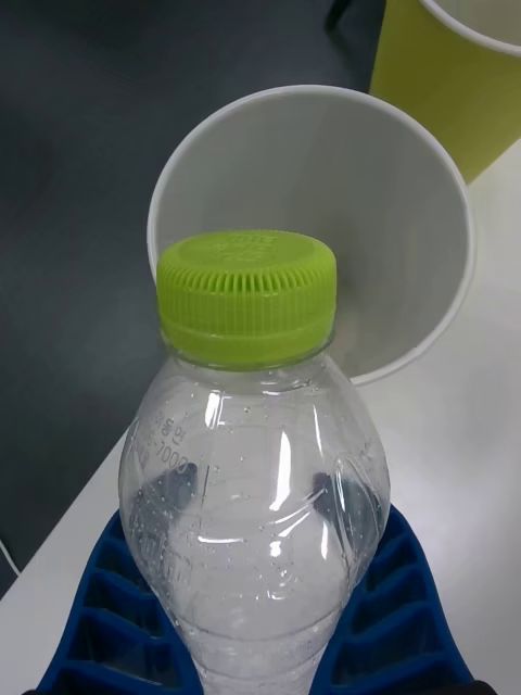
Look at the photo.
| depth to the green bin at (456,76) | 333 millimeters |
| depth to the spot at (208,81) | 1413 millimeters |
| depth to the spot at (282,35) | 1429 millimeters |
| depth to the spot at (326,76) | 1382 millimeters |
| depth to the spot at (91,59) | 1459 millimeters |
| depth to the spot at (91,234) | 1340 millimeters |
